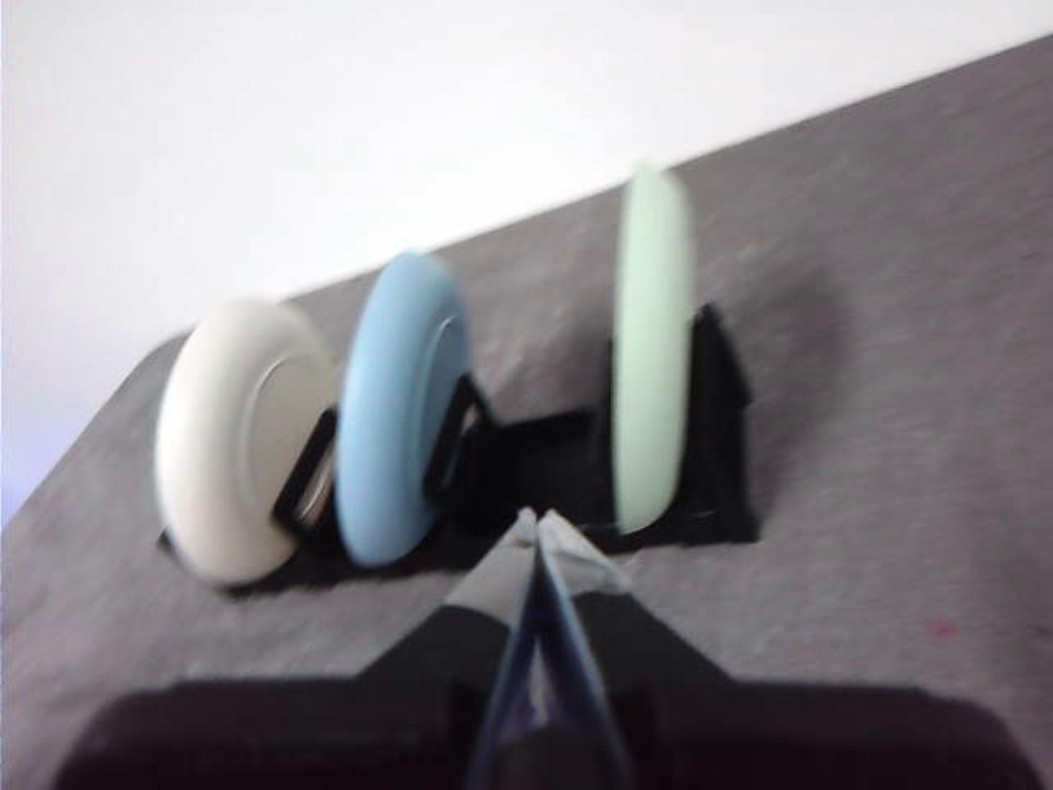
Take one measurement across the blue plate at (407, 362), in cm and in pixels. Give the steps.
Physical span ≈ 18.2 cm
Edge pixels: (362, 565), (432, 257)
Span in the image = √((432 - 362)² + (565 - 257)²) = 316 px
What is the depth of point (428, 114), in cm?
76.6
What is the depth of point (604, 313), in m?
0.617
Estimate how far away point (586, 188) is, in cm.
79.2
